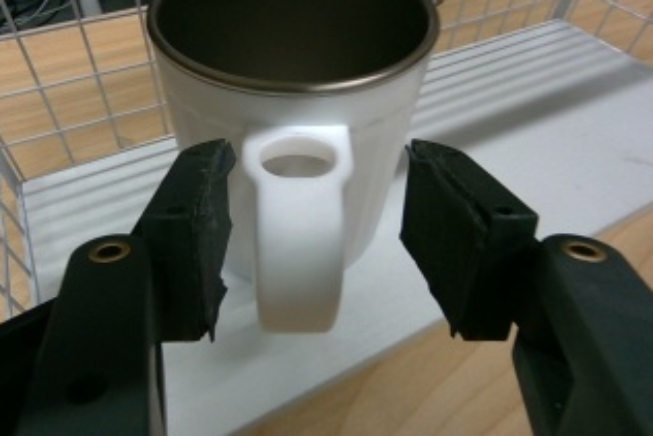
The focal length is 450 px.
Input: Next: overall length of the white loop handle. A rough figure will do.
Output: About 5 cm.
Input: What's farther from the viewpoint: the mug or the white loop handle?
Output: The mug.
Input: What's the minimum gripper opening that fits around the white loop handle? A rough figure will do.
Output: About 2 cm.
